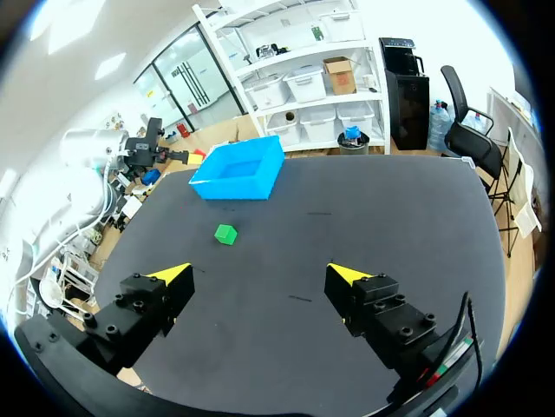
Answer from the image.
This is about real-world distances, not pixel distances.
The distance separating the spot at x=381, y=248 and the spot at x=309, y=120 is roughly 1.44 m.
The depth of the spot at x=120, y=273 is 0.45 m.
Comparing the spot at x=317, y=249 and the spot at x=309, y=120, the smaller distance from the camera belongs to the spot at x=317, y=249.
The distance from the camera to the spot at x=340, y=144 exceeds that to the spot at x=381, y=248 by 1.01 m.
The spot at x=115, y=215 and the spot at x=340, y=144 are 3.96 m apart.
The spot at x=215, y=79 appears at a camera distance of 3.01 m.
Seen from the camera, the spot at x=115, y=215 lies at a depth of 2.76 m.
